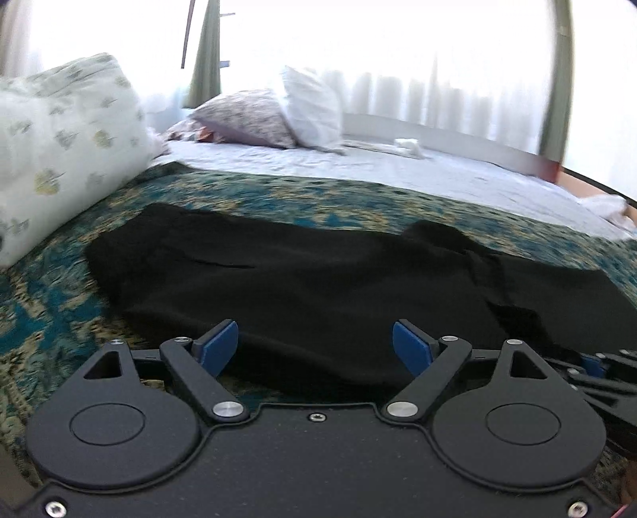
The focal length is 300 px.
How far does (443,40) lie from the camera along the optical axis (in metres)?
1.28

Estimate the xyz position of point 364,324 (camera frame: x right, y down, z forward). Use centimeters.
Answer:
(3.6, 5.5, 21.8)

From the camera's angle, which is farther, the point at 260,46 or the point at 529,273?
the point at 260,46

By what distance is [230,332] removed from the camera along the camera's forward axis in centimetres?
12.4

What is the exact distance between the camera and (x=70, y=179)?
31.1 centimetres

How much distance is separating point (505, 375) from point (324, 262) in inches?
8.04

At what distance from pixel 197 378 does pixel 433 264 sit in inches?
11.35

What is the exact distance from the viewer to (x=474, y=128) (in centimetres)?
148.8

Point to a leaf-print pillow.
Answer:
[67, 135]

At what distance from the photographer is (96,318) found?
0.19 m

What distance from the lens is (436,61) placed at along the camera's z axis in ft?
4.42

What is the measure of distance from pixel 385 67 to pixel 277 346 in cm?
170.8

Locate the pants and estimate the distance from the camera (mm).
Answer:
[318,287], 242 mm

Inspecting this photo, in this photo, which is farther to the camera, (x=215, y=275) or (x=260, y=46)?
(x=260, y=46)

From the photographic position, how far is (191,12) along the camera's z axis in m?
1.27

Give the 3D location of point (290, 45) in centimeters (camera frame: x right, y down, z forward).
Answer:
(-15.3, -119.3, 142.7)

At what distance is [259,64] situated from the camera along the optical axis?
148.8cm

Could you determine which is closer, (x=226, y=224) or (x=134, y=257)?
(x=134, y=257)

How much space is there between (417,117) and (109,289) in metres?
1.71
